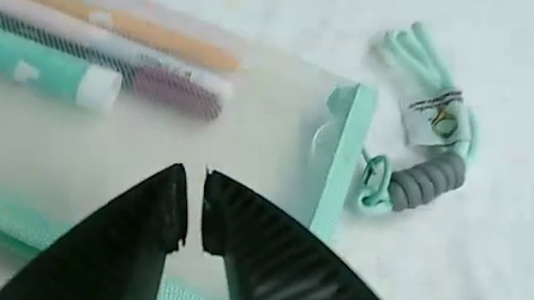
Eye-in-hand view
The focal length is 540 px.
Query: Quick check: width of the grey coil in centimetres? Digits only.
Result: 1.5
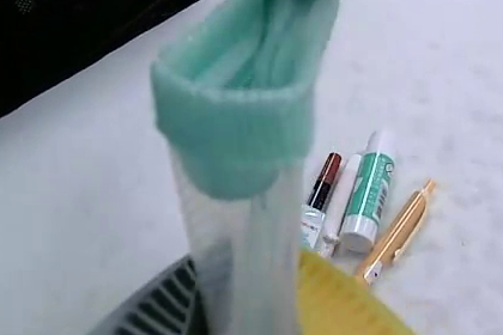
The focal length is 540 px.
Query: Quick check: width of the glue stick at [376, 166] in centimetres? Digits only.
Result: 2.0
